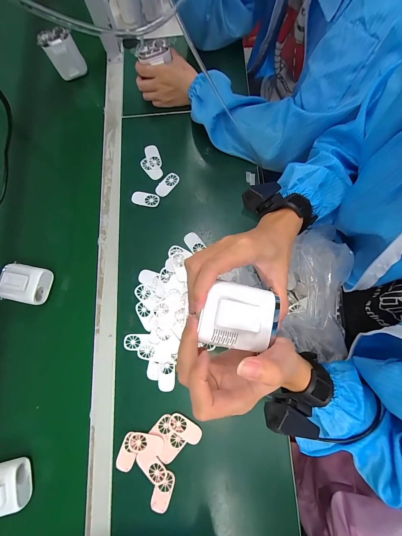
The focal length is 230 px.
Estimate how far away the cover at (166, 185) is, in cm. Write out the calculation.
Opposite edges: (157, 195), (177, 175)
True size ~ 6.0 cm
Size in the image = sqrt((177 - 157)**2 + (195 - 175)**2) = 28 px
Depth = focal length * true size / size in the image = 230 * 6.0 / 28 = 49.3 cm
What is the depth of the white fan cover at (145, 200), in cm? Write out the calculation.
Opposite edges: (131, 196), (159, 202)
True size ~ 6.0 cm
Size in the image = sqrt((159 - 131)**2 + (202 - 196)**2) = 29 px
Depth = focal length * true size / size in the image = 230 * 6.0 / 29 = 47.6 cm
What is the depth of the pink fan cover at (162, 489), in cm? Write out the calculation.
Opposite edges: (168, 470), (157, 513)
True size ~ 7.1 cm
Size in the image = sqrt((168 - 157)**2 + (513 - 470)**2) = 44 px
Depth = focal length * true size / size in the image = 230 * 7.1 / 44 = 37.1 cm
